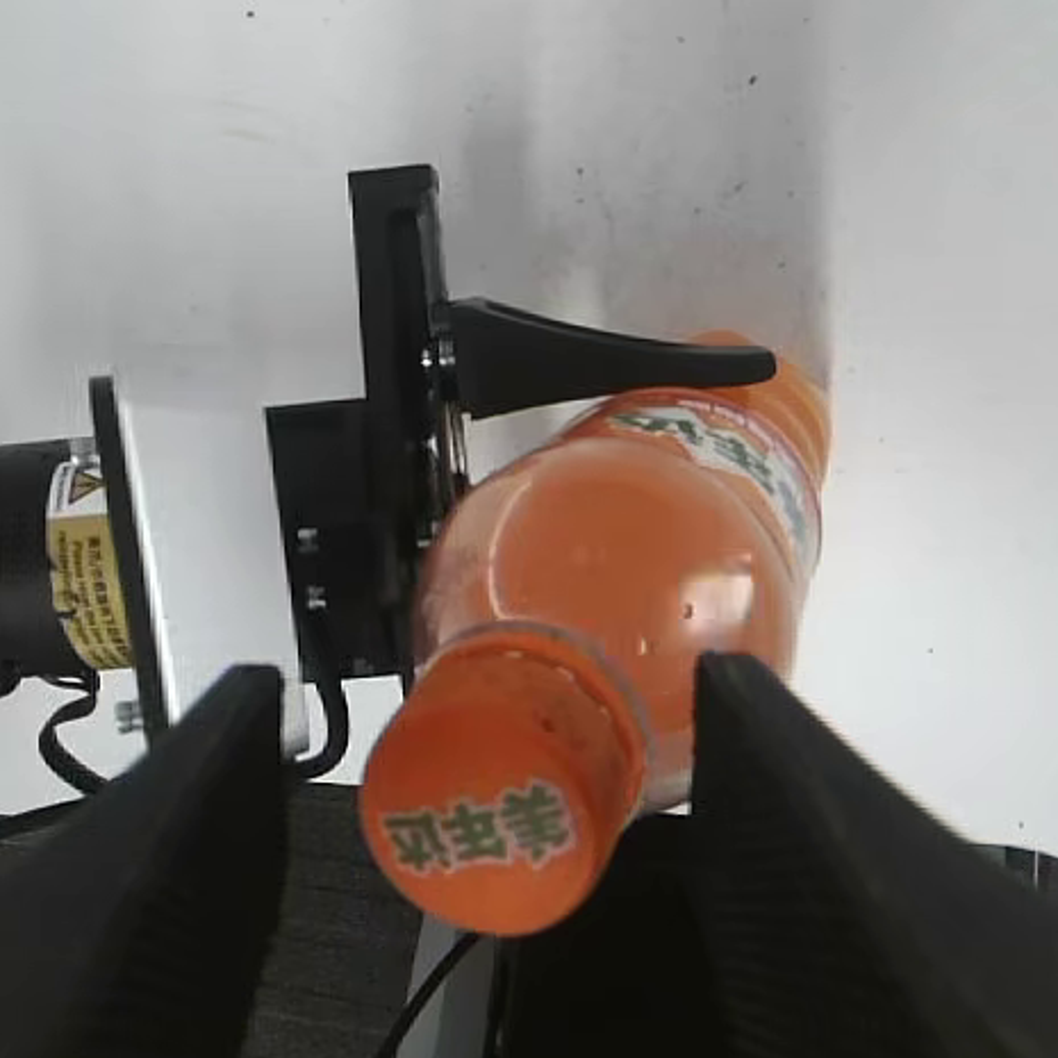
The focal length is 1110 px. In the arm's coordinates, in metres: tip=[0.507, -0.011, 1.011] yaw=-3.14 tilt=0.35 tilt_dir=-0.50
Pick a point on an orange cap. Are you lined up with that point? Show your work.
Orange cap: pixel (503, 774)
Spot straight below the gripper: (507, 714)
Gap right in the image ≈ 0.001 m
Gap up in the image ≈ -0.006 m
Image right, in the arm's axes = (cos(yaw), sin(yaw)) = (cos(-3.14), sin(-3.14)) = (-1.000, -0.002)
Image up, in the arm's axes = (-sin(yaw), cos(yaw)) = (0.002, -1.000)
Move = gap right · image right + gap up · image up = 0.001 · (-1.000, -0.002) + (-0.006) · (0.002, -1.000) = (-0.001, 0.006) m
Goal = tip + move = (0.507, -0.011) + (-0.001, 0.006) = (0.506, -0.005) m
Length of the move = √((-0.001)² + 0.006²) = 0.006 m
Lined up (within 0.02 m)? 0.006 < 0.02, so yes
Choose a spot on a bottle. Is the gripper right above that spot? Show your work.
Bottle: pixel (645, 544)
Spot straight below the gripper: (507, 714)
Gap right in the image ≈ 0.009 m
Gap up in the image ≈ 0.010 m
Image right, in the arm's axes = (cos(yaw), sin(yaw)) = (cos(-3.14), sin(-3.14)) = (-1.000, -0.002)
Image up, in the arm's axes = (-sin(yaw), cos(yaw)) = (0.002, -1.000)
Move = gap right · image right + gap up · image up = 0.009 · (-1.000, -0.002) + 0.010 · (0.002, -1.000) = (-0.009, -0.010) m
Goal = tip + move = (0.507, -0.011) + (-0.009, -0.010) = (0.498, -0.021) m
Length of the move = √((-0.009)² + (-0.010)²) = 0.013 m
Lined up (within 0.02 m)? 0.013 < 0.02, so yes
